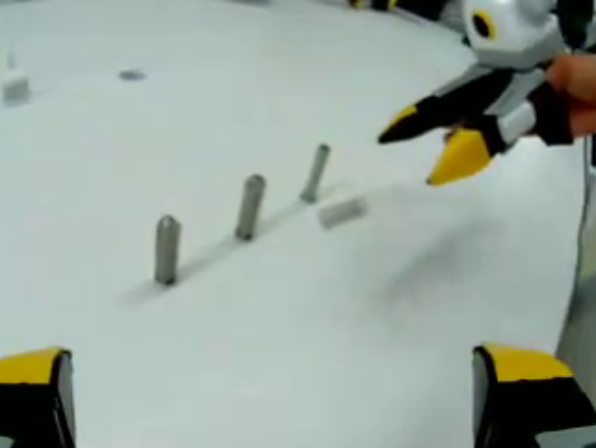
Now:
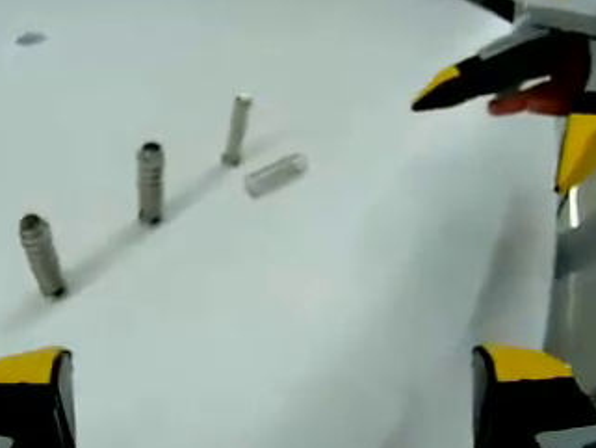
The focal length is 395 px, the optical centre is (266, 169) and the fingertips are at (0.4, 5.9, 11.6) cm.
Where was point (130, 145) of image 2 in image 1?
[233, 175]
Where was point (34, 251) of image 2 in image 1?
[163, 245]
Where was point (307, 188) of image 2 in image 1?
[371, 225]
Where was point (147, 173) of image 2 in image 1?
[249, 197]
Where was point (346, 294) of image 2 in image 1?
[398, 318]
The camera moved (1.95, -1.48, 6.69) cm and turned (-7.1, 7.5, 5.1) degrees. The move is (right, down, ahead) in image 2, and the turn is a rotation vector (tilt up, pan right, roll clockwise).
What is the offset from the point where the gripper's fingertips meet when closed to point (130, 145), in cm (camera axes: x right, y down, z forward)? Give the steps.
Match in image 1: (233, 175)
Lens distortion: too large to triangulate
Depth by eye ~ 29.0 cm
Right of the camera ~ -10.4 cm
Down from the camera ~ -1.8 cm
Offset = (right, down, depth) - fingertips = (-10.4, -1.8, 29.0) - (0.4, 5.9, 11.6) = (-10.8, -7.7, 17.4) cm
Between the fingers? no
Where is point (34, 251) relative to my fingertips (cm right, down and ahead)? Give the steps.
Match in image 1: (163, 245)
Lens distortion: too large to triangulate
Depth by eye ~ 15.7 cm
Right of the camera ~ -10.7 cm
Down from the camera ~ 3.8 cm
Offset = (right, down, depth) - fingertips = (-10.7, 3.8, 15.7) - (0.4, 5.9, 11.6) = (-11.1, -2.1, 4.1) cm
Between the fingers? no
